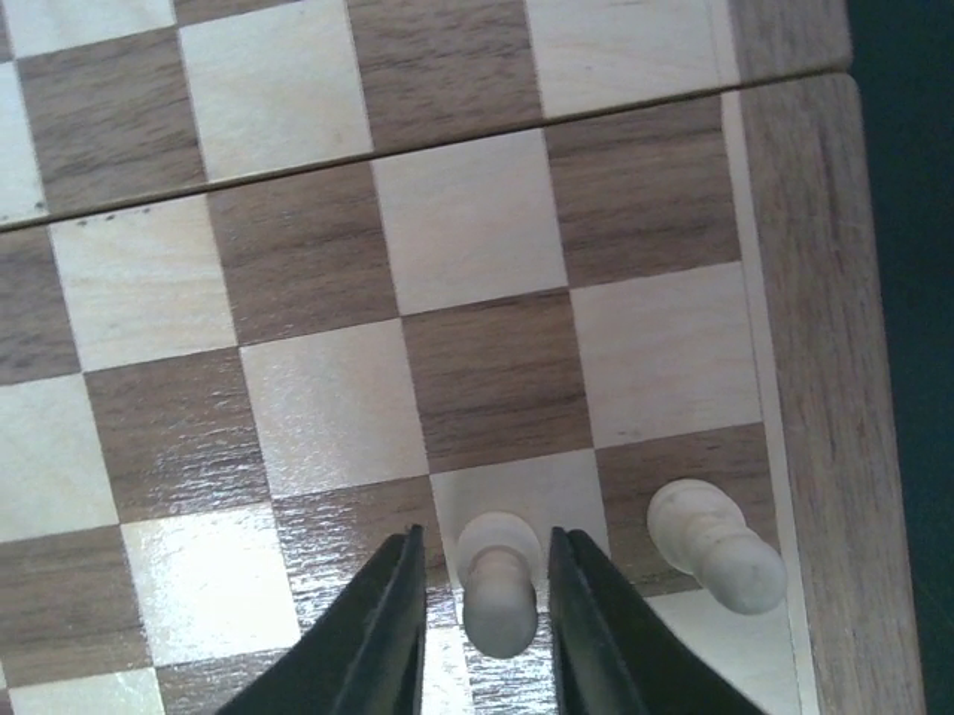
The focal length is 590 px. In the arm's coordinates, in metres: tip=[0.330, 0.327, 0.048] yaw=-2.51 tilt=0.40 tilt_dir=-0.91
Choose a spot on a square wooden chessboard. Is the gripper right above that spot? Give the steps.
Square wooden chessboard: pixel (362, 268)
Spot straight below the gripper: (487, 562)
Error right in the image ≈ -0.023 m
Error up in the image ≈ 0.049 m
Image right, in the arm's axes = (cos(yaw), sin(yaw)) = (cos(-2.51), sin(-2.51)) = (-0.807, -0.590)
Image up, in the arm's axes = (-sin(yaw), cos(yaw)) = (0.590, -0.807)
Move = error right × image right + error up × image up = -0.023 × (-0.807, -0.590) + 0.049 × (0.590, -0.807) = (0.047, -0.026) m
Goal = tip + move = (0.330, 0.327) + (0.047, -0.026) = (0.377, 0.301) m
Distance to move = √(0.047² + (-0.026)²) = 0.054 m
Lined up (within 0.02 m)? 0.054 ≥ 0.02, so no
